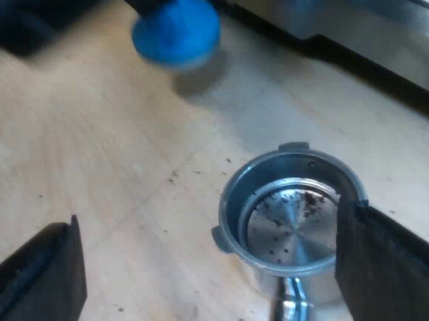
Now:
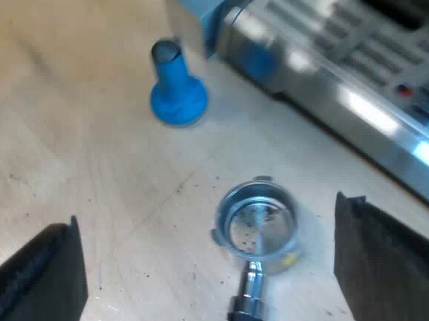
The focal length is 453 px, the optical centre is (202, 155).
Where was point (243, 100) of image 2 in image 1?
[262, 59]
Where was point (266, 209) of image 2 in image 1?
[304, 197]
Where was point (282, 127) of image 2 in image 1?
[321, 90]
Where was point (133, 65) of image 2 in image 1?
[113, 25]
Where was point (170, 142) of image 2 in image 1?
[160, 115]
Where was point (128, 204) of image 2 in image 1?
[96, 201]
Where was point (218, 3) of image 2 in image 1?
out of view
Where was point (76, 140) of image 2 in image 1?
[29, 118]
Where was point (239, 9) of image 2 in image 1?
out of view
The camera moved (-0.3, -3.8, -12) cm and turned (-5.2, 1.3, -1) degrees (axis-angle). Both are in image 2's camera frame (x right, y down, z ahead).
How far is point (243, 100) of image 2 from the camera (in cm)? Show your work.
In image 1: (262, 59)
Lens distortion: small
Corrected for the turn = (262, 59) rotated by (5.2, -1.3, 1) degrees = (255, 16)
Shift in y = 16 - 100 = -84 px
Pixels from centre = 16 - 155 = -139 px
Depth = (focal length * move down - pixels from centre * move ahead) / shift = (453 * (-3.8) - (-139) * (-12)) / (-84) = (-1721.4 - 1668) / (-84) = -3389.4 / (-84) = 40.4 cm
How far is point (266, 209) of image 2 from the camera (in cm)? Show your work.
In image 1: (304, 197)
Lens distortion: small
Corrected for the turn = (304, 197) rotated by (5.2, -1.3, 1) degrees = (292, 157)
Shift in y = 157 - 209 = -52 px
Pixels from centre = 157 - 155 = 2 px
Depth = (focal length * move down - pixels from centre * move ahead) / shift = (453 * (-3.8) - 2 * (-12)) / (-52) = (-1721.4 - (-24)) / (-52) = -1697.4 / (-52) = 32.6 cm
